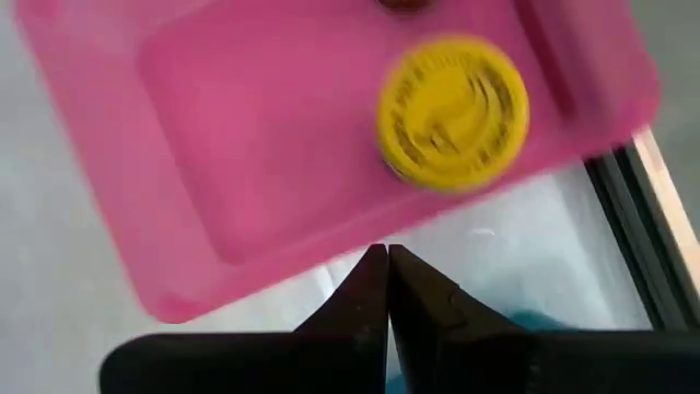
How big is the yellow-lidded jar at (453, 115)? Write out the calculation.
Real size ≈ 4.5 cm
Edge pixels: (453, 37), (453, 190)
Size in pixels = 190 − 37 = 153 px
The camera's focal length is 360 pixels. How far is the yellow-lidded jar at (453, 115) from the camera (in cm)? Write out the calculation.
Depth = focal length × real size / size in pixels = 360 × 4.5 / 153 = 10.6 cm
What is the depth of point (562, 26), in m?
0.174
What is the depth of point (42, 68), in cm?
17.6
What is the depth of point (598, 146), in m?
0.143
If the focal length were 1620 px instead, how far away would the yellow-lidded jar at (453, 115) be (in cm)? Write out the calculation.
Depth = focal length × real size / size in pixels = 1620 × 4.5 / 153 = 47.6 cm
